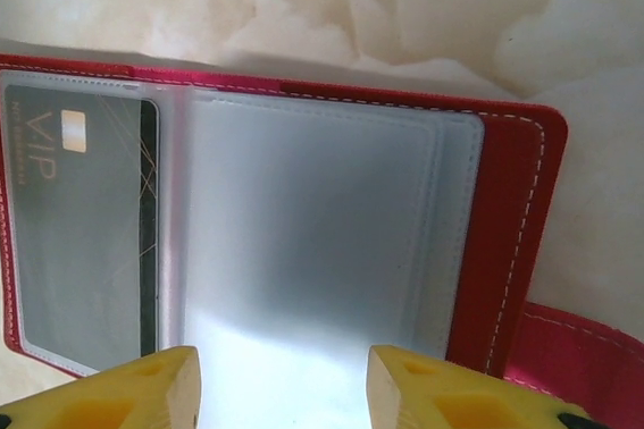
What is the fingertip distance to the wallet at (x=278, y=225)? A rough figure will do. Don't use digits. -> four centimetres
